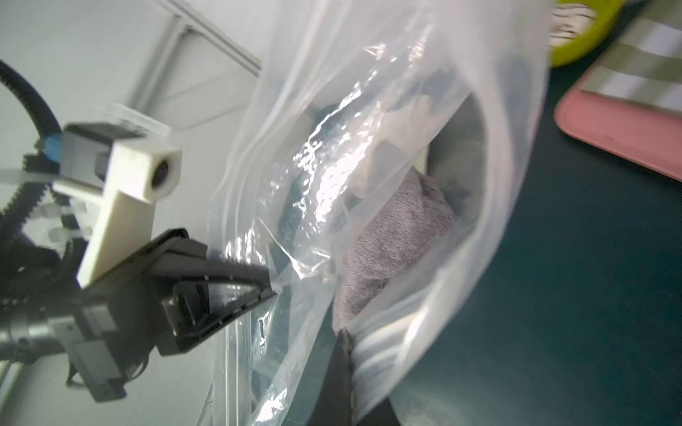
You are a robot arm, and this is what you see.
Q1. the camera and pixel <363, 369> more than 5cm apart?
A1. yes

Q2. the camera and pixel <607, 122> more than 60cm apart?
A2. no

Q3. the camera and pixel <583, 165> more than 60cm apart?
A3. no

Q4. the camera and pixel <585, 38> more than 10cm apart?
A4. yes

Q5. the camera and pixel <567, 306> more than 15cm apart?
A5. yes

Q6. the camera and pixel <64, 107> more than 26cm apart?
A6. yes

